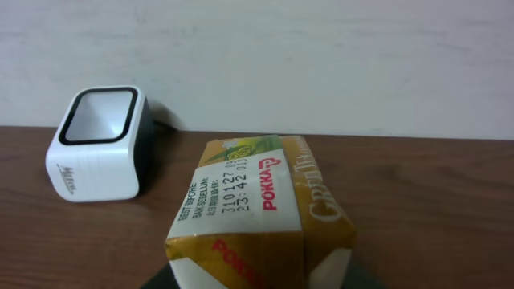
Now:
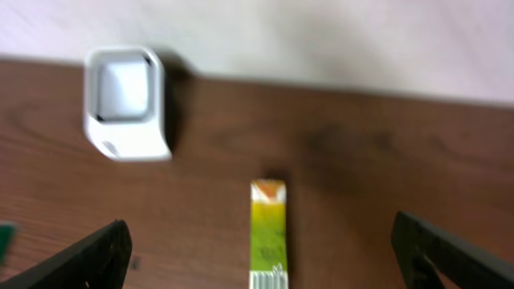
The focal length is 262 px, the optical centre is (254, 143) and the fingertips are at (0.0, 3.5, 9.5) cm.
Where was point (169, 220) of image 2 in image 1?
[120, 267]
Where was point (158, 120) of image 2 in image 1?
[130, 141]
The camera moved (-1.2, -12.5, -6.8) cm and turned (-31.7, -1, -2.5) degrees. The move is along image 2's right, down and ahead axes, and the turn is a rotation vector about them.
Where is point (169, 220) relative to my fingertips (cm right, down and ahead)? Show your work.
Match in image 1: (120, 267)
Lens distortion: small
With the camera's turn undone = (120, 267) rotated by (31.7, 1, 2.5) degrees = (135, 108)
Disparity in y = 108 - 220 = -112 px
Pixels from centre = 108 - 143 = -35 px
Depth = (focal length × move down - pixels from centre × move ahead) / disparity = (262 × (-12.5) - (-35) × (-6.8)) / (-112) = (-3275 - 238) / (-112) = -3513 / (-112) = 31.4 cm
Right of the camera = (x - centre x) × depth / focal length = (169 - 254) × 31.4 / 262 = -10.2 cm
Down from the camera = (y - centre y) × depth / focal length = (220 - 143) × 31.4 / 262 = 9.2 cm
Offset = (right, down, depth) - fingertips = (-10.2, 9.2, 31.4) - (0.0, 3.5, 9.5) = (-10.2, 5.7, 21.9) cm
Between the fingers? no
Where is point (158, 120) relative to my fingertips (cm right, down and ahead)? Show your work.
Match in image 1: (130, 141)
Lens distortion: small
With the camera's turn undone = (130, 141) rotated by (31.7, 1, 2.5) degrees = (117, -28)
Disparity in y = -28 - 120 = -148 px
Pixels from centre = -28 - 143 = -171 px
Depth = (focal length × move down - pixels from centre × move ahead) / disparity = (262 × (-12.5) - (-171) × (-6.8)) / (-148) = (-3275 - 1162.8) / (-148) = -4437.8 / (-148) = 30.0 cm
Right of the camera = (x - centre x) × depth / focal length = (158 - 254) × 30.0 / 262 = -11.0 cm
Down from the camera = (y - centre y) × depth / focal length = (120 - 143) × 30.0 / 262 = -2.6 cm
Offset = (right, down, depth) - fingertips = (-11.0, -2.6, 30.0) - (0.0, 3.5, 9.5) = (-11.0, -6.1, 20.5) cm
Between the fingers? no
